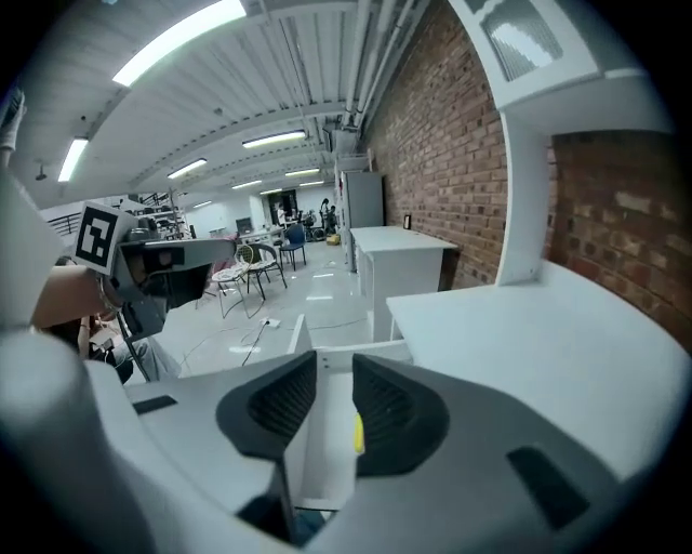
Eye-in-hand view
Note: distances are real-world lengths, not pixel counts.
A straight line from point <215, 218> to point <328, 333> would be 596.5 cm long.
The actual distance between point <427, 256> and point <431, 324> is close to 77.9 cm.
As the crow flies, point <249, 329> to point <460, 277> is 190.3 cm.
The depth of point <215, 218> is 477.1 cm.
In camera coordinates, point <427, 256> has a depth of 96.1 cm.
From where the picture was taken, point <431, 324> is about 30.9 cm away.
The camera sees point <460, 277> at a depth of 95.8 cm.
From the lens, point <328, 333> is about 141.3 cm away.
